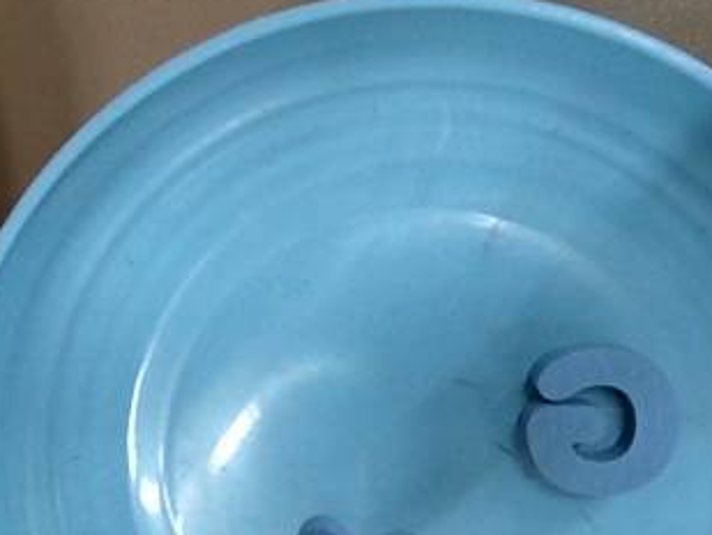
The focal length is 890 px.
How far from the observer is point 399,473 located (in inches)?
7.69

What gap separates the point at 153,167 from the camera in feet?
0.604

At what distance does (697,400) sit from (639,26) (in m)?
0.079

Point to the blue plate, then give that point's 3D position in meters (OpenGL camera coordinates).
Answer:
[418,222], at (0.013, 0.009, -0.189)

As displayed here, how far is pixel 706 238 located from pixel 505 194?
1.63 inches

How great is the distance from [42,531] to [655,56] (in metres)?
0.160

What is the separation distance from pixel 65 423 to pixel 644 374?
125 mm

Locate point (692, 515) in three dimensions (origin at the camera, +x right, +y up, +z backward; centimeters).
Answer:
(7.3, -5.4, -18.7)

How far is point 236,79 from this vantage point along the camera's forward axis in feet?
0.572

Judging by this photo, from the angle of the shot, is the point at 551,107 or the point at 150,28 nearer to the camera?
the point at 551,107

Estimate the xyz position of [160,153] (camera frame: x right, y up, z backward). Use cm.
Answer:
(-3.9, 2.3, -18.3)

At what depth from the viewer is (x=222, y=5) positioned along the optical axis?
0.194 m

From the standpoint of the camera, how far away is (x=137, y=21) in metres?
0.197

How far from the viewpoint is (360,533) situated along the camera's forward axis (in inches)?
7.78

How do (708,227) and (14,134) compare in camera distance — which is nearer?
(708,227)

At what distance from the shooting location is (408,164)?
0.187 metres

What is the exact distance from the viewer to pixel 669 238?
180 mm
